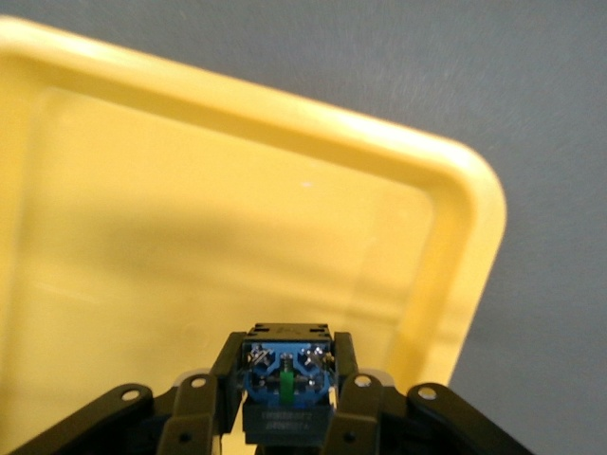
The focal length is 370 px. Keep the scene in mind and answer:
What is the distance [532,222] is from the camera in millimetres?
198

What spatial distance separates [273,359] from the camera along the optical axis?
0.14 meters

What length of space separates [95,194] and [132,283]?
53 mm

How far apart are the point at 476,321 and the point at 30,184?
257 millimetres

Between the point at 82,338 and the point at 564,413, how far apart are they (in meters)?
0.29

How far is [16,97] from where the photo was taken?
0.18 m

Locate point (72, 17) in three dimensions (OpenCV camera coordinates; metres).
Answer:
(-0.119, -0.108, 0.186)

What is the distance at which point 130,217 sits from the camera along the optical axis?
20.0 cm

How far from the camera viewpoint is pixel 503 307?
20.6 cm

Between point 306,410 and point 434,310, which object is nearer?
point 306,410

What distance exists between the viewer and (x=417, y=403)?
104 mm

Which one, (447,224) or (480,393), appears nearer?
(447,224)

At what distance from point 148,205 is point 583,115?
0.770 feet

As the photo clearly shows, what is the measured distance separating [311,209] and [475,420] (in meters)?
0.13

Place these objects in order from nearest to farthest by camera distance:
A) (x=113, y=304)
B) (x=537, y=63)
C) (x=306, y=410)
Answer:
(x=306, y=410), (x=537, y=63), (x=113, y=304)

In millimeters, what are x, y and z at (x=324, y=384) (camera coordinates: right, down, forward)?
(7, 57, 135)

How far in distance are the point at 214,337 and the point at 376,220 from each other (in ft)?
0.37

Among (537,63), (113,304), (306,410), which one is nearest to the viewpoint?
(306,410)

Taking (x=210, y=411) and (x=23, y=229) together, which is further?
(x=23, y=229)

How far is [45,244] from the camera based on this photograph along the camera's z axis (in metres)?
0.20

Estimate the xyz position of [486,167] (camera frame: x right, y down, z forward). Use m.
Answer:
(0.084, -0.029, 0.170)

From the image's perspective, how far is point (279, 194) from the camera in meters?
0.20

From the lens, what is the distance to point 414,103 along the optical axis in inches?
7.45
